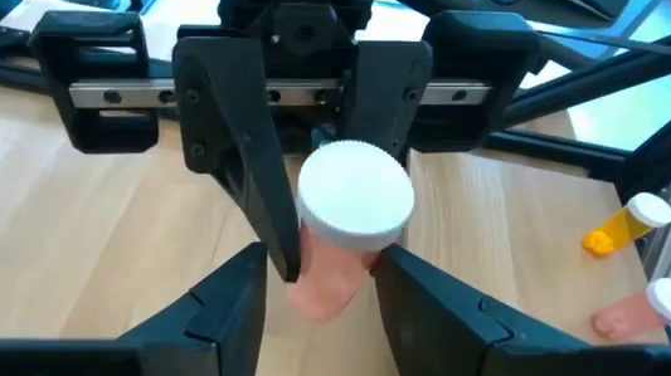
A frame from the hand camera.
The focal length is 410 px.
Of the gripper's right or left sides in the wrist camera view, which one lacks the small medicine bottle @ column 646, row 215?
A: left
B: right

A

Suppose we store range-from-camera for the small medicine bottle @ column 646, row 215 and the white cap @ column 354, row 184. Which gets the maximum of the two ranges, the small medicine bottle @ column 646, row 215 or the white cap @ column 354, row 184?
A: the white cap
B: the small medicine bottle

B

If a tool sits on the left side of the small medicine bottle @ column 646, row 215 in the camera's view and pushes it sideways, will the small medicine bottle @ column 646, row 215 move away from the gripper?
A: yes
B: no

A

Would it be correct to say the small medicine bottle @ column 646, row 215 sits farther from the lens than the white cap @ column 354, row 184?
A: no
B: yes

B

